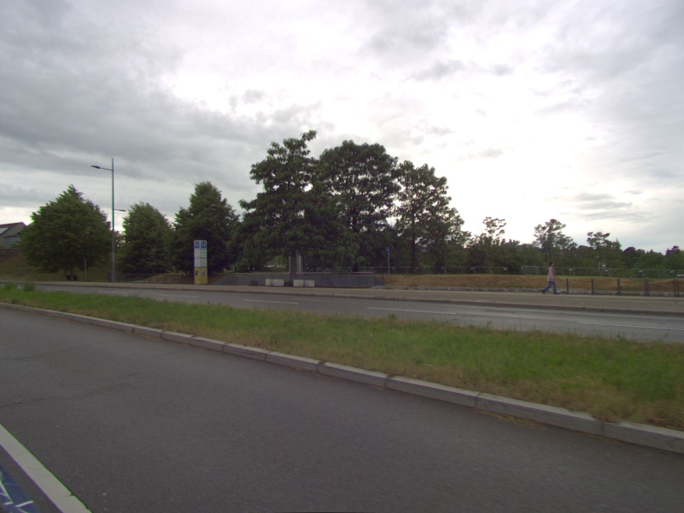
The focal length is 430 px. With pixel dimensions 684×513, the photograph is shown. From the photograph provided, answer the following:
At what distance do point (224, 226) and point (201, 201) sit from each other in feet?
9.53

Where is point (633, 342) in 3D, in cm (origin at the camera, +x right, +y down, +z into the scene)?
(451, 129, 676)

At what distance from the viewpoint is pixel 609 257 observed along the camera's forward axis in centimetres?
7626

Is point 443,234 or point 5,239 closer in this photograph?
point 443,234

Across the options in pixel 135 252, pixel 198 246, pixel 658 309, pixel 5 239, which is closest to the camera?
pixel 658 309

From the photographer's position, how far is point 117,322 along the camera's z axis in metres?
9.74

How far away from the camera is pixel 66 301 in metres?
14.8

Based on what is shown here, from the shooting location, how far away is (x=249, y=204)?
31382mm

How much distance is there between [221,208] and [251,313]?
95.9 ft

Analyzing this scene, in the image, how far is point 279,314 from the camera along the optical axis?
427 inches

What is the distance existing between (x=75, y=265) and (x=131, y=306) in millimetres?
37358

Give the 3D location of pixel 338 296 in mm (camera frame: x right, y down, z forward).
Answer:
(-158, 1698, 18709)

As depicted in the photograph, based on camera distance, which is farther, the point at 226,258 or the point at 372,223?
the point at 372,223

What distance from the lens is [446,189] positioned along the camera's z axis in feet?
147

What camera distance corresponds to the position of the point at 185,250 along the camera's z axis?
36851 mm

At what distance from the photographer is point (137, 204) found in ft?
161

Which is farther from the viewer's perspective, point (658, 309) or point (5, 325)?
point (658, 309)

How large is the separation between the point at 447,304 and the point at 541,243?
154 feet

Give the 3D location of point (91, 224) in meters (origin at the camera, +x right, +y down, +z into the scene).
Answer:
(-26.46, -3.30, 44.12)

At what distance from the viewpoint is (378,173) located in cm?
4226

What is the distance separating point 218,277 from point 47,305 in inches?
984

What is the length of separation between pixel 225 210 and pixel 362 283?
15.6 m

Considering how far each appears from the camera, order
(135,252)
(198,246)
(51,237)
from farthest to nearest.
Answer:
(135,252) → (51,237) → (198,246)
